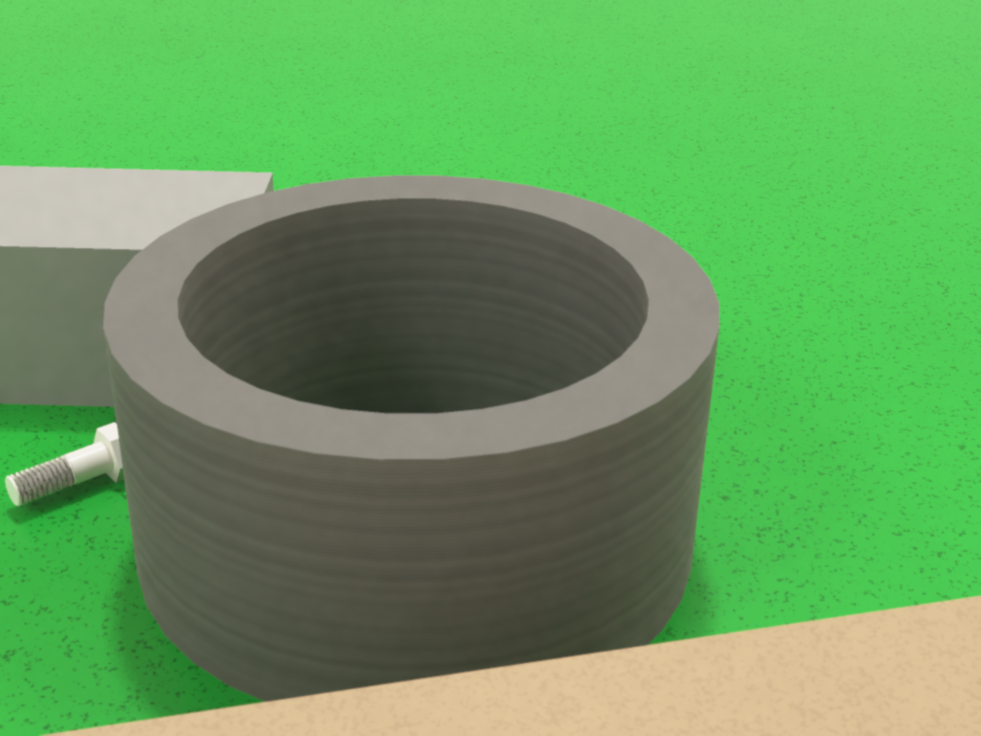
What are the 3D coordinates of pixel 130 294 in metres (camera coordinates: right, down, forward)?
(-0.058, -0.012, 0.220)

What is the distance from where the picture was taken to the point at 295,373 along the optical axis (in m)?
0.26

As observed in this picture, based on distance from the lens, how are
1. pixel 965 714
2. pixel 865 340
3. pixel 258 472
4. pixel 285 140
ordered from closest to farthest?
1. pixel 965 714
2. pixel 258 472
3. pixel 865 340
4. pixel 285 140

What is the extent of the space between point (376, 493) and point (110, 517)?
0.09m

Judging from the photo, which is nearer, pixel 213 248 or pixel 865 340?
pixel 213 248

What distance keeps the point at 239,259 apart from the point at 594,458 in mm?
85

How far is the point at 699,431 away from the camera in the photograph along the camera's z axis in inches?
8.41

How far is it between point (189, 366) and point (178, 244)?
0.140ft

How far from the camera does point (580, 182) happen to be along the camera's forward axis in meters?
0.39

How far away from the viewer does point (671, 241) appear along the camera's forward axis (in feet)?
0.79

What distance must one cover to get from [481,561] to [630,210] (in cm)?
19.9

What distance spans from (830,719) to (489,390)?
5.07 inches

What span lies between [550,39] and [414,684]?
384mm

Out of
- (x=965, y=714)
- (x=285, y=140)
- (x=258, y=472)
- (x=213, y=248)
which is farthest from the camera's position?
(x=285, y=140)

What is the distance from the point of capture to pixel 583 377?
0.846 ft

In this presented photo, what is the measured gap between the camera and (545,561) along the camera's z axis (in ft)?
0.64

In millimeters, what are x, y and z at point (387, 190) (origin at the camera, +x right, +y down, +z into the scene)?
(-19, -34, 259)

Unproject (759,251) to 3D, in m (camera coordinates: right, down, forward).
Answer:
(0.069, -0.030, 0.352)

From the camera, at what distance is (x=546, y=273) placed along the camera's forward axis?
25.5 centimetres

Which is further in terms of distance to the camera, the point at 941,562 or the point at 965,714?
the point at 941,562

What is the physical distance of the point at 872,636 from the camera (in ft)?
0.56

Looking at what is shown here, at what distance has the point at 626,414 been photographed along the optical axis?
0.19m
